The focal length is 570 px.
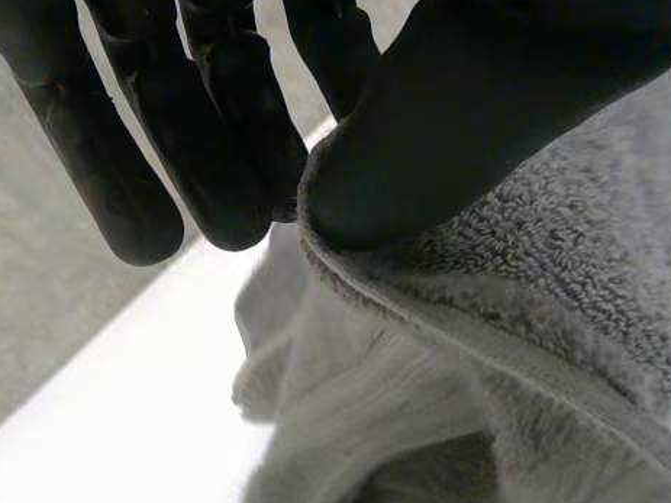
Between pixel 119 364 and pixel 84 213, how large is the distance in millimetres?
200

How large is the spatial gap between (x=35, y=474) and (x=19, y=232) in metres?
0.272

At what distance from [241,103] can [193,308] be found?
428 millimetres

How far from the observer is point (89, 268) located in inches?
25.33

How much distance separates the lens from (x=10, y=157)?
0.593 metres

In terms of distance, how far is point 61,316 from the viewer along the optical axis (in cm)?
62.8

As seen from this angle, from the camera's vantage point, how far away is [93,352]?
609mm

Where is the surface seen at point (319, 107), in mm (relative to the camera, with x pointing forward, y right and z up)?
(818, -24, 206)

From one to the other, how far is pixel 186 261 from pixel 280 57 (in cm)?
31.7

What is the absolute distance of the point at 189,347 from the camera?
47.7 cm

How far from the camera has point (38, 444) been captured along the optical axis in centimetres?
50.5

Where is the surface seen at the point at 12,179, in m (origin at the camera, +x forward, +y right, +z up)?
(0.594, -0.351, 0.079)

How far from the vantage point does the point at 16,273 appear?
1.966ft

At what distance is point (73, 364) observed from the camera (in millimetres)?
619

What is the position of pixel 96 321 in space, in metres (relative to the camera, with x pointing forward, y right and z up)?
(0.649, -0.281, -0.082)

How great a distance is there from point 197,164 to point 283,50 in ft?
2.310

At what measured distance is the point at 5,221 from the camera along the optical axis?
0.591m
